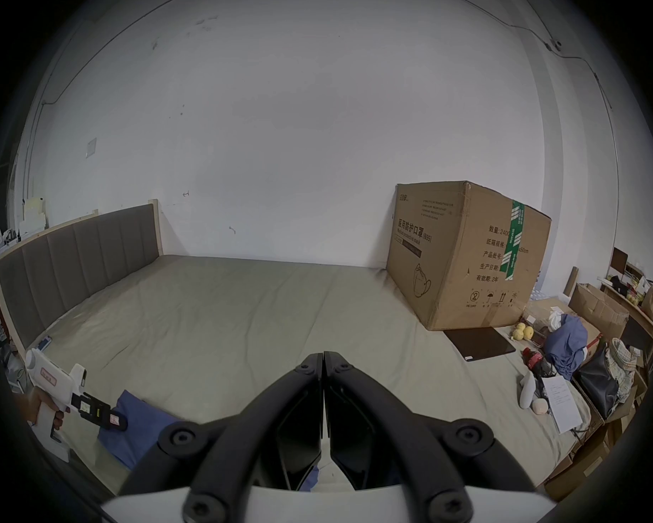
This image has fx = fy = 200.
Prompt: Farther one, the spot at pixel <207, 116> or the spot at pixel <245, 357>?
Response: spot at pixel <207, 116>

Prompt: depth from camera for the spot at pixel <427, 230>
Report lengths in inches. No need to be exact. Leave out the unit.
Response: 27

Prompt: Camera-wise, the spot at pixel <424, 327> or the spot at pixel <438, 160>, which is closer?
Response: spot at pixel <424, 327>

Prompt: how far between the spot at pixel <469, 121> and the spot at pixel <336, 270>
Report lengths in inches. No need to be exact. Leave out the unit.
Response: 51

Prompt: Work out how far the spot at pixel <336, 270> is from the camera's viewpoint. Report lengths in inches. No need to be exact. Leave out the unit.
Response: 42

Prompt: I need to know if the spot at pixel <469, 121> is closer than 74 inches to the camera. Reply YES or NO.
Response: YES

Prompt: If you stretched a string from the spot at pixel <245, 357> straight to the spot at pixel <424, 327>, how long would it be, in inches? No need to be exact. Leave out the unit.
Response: 23

